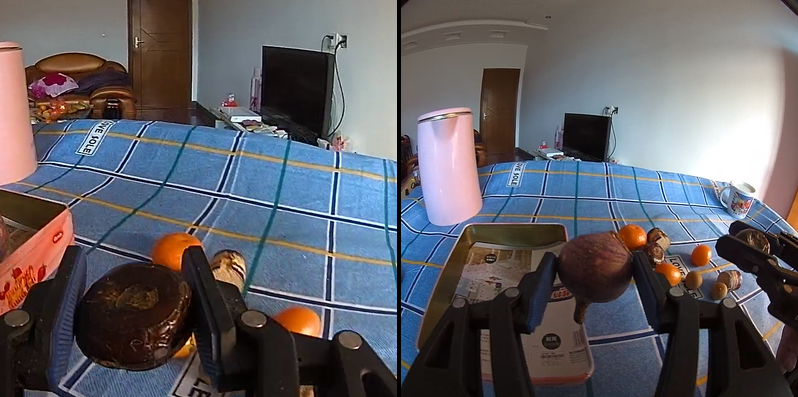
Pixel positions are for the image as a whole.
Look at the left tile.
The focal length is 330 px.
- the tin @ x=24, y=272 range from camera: 0.244 meters
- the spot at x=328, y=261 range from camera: 0.331 meters
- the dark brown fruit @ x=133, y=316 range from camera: 0.086 meters
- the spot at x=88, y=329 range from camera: 0.085 meters
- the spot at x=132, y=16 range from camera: 3.890 meters
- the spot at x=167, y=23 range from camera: 4.061 meters
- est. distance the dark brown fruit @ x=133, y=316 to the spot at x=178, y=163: 0.410 meters
